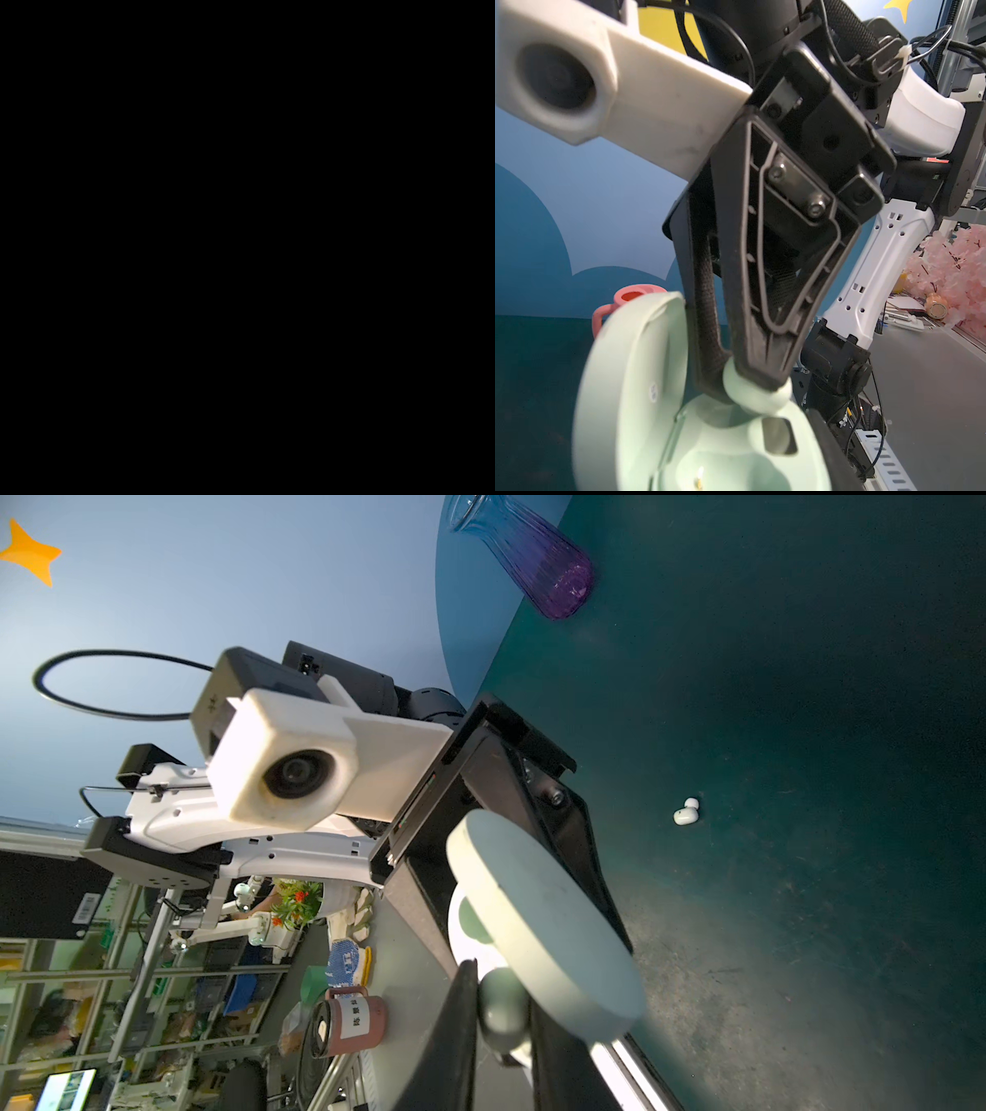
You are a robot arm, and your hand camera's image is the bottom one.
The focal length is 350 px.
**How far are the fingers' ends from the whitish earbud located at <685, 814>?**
312 millimeters

